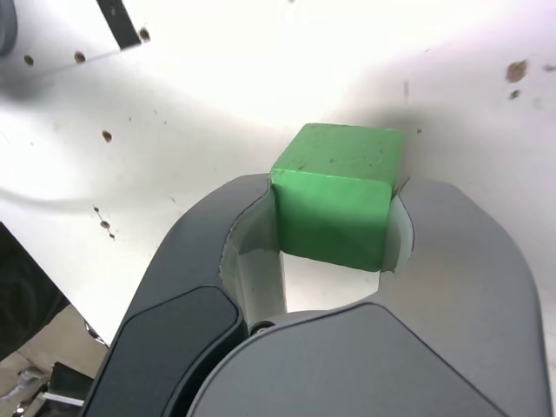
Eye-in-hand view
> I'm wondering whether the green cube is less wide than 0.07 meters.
yep
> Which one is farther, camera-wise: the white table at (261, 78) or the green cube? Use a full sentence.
Between the white table and the green cube, the greater distance from the camera belongs to the white table.
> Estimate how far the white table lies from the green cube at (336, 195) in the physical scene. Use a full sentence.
The distance from the green cube to the white table is 0.17 meters.
